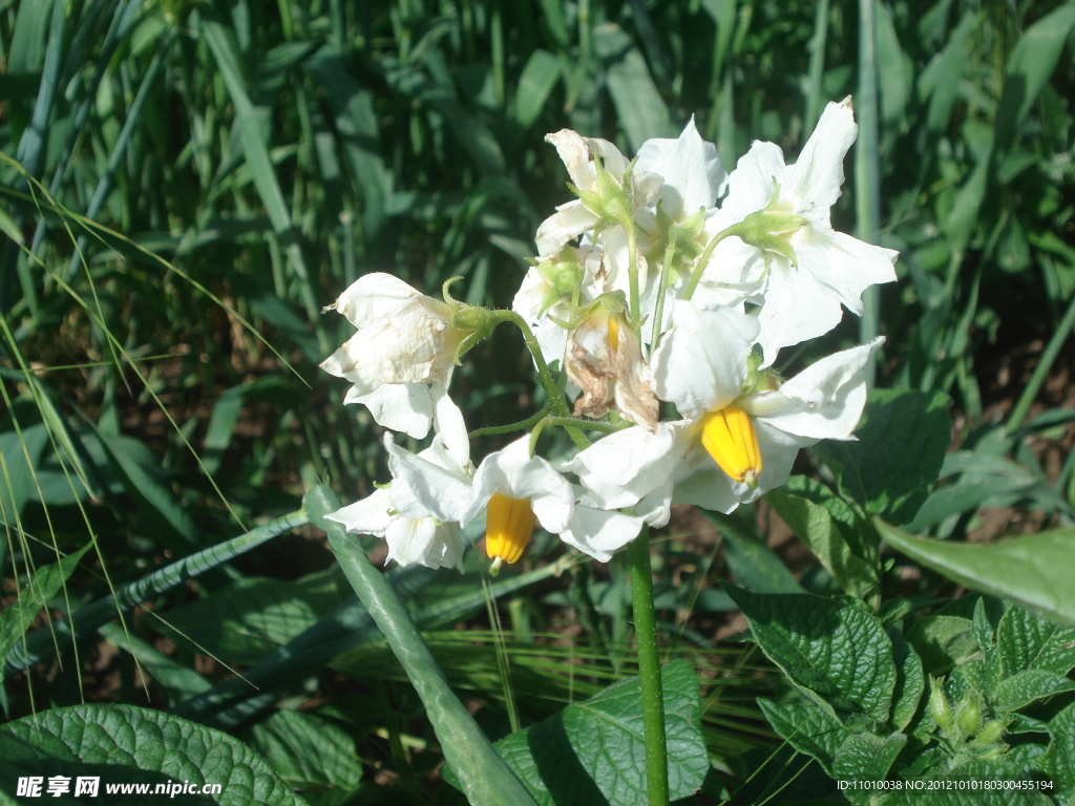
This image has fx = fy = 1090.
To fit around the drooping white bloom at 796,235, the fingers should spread 1in.
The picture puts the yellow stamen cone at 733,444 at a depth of 4in.
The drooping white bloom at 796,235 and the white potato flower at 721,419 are 1in apart.
